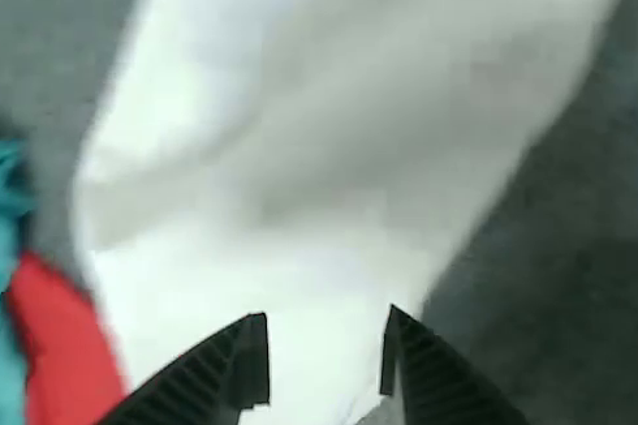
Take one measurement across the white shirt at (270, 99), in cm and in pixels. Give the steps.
Physical span ≈ 14.8 cm
Edges: (132, 12), (474, 227)
Span in the image = √((474 - 132)² + (227 - 12)²) = 404 px
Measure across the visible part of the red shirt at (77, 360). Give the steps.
Physical span ≈ 3.8 cm
Edges: (28, 367), (115, 355)
Span in the image = √((115 - 28)² + (367 - 355)²) = 88 px
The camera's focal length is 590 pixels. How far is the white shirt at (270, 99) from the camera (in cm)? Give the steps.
Depth = focal length × physical span / span in the image = 590 × 14.8 / 404 = 21.6 cm
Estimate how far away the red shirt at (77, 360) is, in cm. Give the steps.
Depth = focal length × physical span / span in the image = 590 × 3.8 / 88 = 25.5 cm
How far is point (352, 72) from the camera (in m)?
0.21
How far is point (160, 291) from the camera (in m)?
0.23
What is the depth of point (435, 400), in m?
0.10
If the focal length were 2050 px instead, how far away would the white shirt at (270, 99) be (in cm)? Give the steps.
Depth = focal length × physical span / span in the image = 2050 × 14.8 / 404 = 75.1 cm
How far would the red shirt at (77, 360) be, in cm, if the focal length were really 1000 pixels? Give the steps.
Depth = focal length × physical span / span in the image = 1000 × 3.8 / 88 = 43.2 cm
